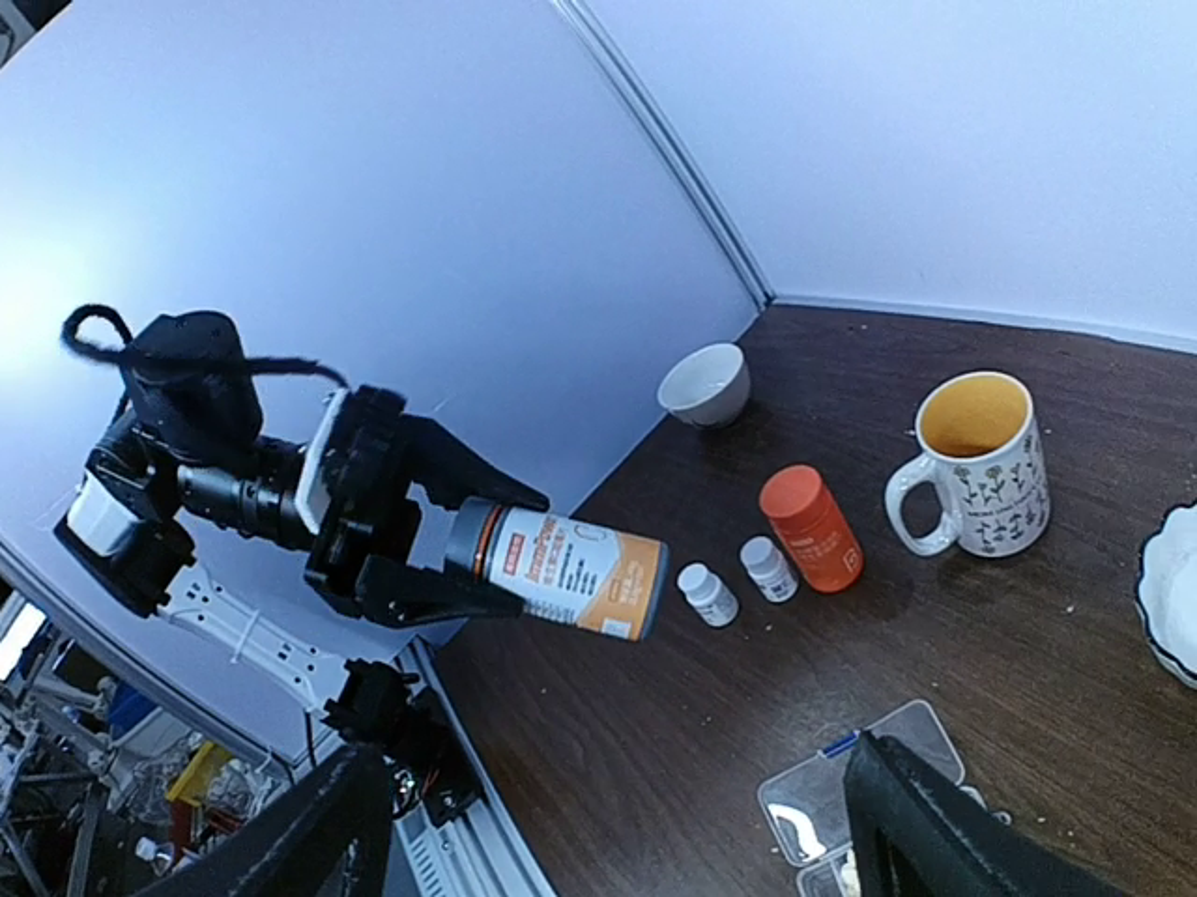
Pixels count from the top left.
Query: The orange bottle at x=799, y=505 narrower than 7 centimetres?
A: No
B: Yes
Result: B
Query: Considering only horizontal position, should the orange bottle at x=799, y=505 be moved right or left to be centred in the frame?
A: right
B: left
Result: B
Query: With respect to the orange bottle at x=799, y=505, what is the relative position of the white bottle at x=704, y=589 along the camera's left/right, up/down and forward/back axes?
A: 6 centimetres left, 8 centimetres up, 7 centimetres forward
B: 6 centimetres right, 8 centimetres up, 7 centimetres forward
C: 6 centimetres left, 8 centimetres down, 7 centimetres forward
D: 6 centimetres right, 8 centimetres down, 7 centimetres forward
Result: C
